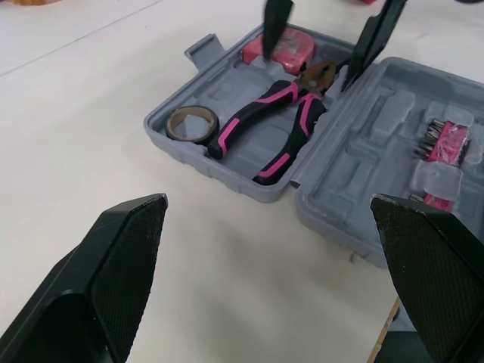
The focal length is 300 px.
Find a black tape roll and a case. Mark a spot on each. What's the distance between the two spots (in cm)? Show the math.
Black tape roll: at (177, 117), depth: about 23.9 cm
Case: at (358, 155), depth: about 21.7 cm
Gap across the image: about 14.1 cm
Depth gap = 23.9 - 21.7 = 2.2 cm
Straight-line distance = sqrt(gap across the image^2 + depth gap^2) = sqrt(14.1^2 + 2.2^2) = 14.3 cm
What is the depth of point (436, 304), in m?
0.068
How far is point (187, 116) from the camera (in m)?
0.241
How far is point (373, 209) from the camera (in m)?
0.099
